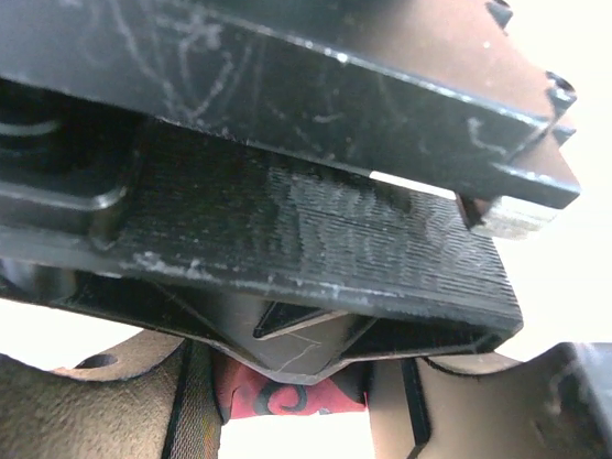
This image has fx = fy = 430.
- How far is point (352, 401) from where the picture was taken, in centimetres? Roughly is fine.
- It's about 11 cm away.
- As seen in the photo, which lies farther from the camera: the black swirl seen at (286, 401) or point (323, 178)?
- the black swirl seen at (286, 401)
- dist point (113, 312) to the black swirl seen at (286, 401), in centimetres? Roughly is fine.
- Around 6 cm.
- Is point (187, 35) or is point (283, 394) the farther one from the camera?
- Point (283, 394) lies farther out.
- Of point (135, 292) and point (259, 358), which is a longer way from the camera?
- Point (259, 358) sits farther back.
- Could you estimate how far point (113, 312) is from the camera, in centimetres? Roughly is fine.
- 7 cm.
